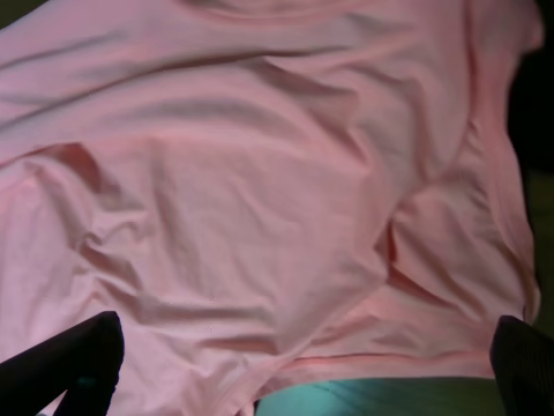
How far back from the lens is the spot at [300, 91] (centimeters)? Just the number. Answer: 28.9
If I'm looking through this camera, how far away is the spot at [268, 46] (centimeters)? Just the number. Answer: 29.1
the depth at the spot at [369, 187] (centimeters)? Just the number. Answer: 28.3
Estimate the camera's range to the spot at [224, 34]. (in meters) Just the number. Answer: 0.301
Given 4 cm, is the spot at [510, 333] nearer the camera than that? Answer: no
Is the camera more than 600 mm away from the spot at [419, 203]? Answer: no
